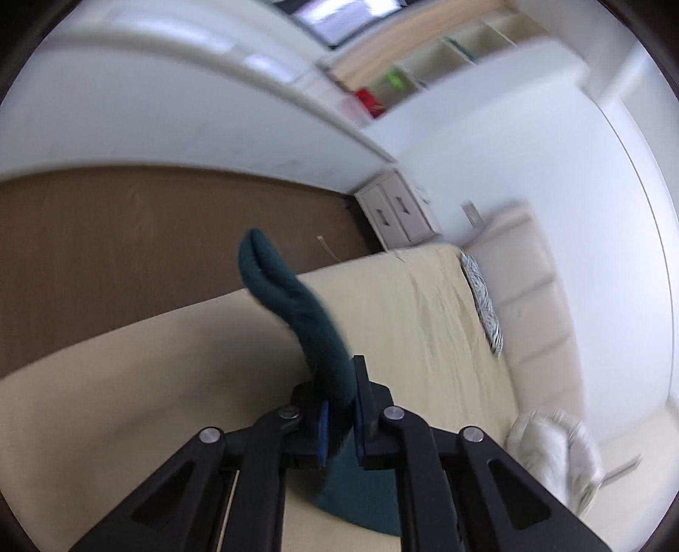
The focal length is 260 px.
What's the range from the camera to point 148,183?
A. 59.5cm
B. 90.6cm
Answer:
A. 59.5cm
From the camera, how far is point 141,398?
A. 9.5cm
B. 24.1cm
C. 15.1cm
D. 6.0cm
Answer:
A. 9.5cm
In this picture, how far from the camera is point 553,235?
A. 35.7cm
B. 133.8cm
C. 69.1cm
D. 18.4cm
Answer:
B. 133.8cm
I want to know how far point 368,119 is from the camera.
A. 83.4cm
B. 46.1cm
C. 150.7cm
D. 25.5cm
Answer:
C. 150.7cm
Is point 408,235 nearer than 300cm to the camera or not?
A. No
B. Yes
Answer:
B. Yes
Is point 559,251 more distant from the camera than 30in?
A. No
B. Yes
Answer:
B. Yes
